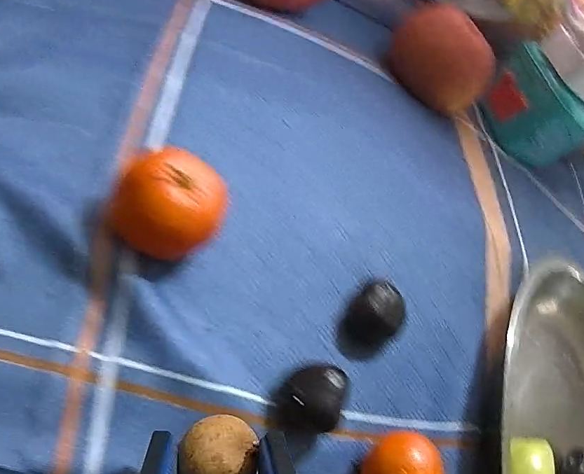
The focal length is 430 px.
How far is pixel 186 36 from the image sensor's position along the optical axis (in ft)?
0.694

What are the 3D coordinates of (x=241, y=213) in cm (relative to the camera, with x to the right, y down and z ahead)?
(-2.0, -1.0, 17.7)

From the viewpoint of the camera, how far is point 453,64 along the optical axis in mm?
264

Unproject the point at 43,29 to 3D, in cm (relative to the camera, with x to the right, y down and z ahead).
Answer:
(-11.6, -11.4, 17.4)

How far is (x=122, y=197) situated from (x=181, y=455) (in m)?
0.085

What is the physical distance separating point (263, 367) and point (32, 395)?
0.083 meters

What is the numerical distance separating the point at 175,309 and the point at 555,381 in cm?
27.0

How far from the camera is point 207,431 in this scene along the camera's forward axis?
0.109m

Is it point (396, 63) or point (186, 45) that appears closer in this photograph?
point (186, 45)

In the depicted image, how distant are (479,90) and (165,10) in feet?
0.697

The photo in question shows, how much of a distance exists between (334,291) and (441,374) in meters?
0.071

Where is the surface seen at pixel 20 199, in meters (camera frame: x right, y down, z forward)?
(-0.097, -0.018, 0.134)

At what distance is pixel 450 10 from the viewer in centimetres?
26.3

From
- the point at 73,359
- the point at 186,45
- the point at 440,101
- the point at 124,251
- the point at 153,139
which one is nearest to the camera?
the point at 73,359

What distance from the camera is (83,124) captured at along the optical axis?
16.0 centimetres

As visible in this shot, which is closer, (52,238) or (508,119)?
(52,238)

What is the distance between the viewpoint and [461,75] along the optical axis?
0.267 meters

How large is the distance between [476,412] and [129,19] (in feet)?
0.900

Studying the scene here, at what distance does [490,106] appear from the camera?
352 millimetres

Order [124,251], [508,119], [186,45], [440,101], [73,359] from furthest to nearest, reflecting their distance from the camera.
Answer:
[508,119] → [440,101] → [186,45] → [124,251] → [73,359]

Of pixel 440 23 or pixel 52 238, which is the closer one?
pixel 52 238

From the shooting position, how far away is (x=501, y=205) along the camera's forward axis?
0.285 meters

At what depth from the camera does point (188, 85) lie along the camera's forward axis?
195 millimetres
